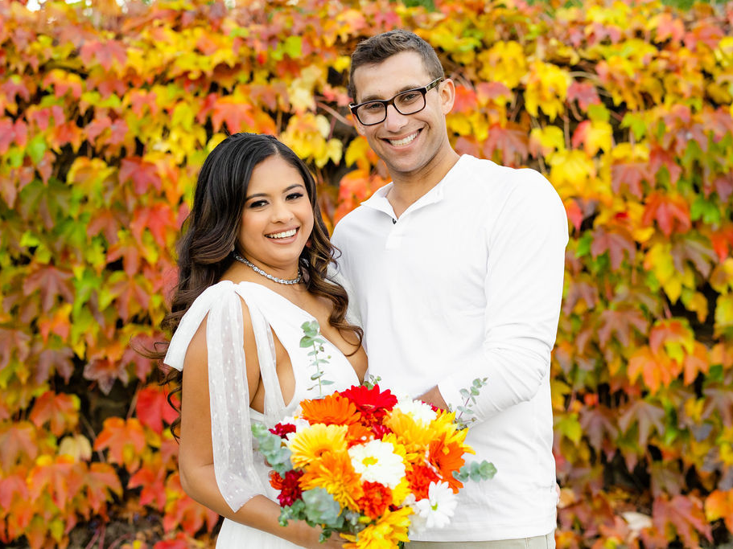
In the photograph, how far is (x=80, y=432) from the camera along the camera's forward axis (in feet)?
11.7

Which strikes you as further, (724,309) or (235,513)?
(724,309)

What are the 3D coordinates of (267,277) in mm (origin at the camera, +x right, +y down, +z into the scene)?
(-311, 10, 2095)

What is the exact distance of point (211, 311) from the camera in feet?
5.94

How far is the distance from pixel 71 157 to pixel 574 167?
8.58 ft

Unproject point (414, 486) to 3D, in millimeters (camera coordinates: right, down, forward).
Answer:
(92, 405, 1282)

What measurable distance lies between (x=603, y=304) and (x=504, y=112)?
111cm

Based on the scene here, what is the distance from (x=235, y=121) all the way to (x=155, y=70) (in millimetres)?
507

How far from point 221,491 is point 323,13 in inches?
99.0

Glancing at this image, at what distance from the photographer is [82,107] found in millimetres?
3276

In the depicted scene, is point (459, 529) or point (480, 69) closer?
point (459, 529)

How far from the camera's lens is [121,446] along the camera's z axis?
3403 mm

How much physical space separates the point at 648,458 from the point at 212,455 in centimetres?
269

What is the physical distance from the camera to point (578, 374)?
3500 mm

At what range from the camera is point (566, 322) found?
3.47m

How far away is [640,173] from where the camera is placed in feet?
11.1

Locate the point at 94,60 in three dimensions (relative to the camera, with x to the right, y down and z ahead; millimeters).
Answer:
(-1320, -1038, 3224)

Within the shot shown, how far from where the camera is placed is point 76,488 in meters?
3.40

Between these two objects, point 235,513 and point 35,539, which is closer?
point 235,513

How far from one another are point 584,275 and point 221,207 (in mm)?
2142

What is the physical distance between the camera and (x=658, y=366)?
11.3ft
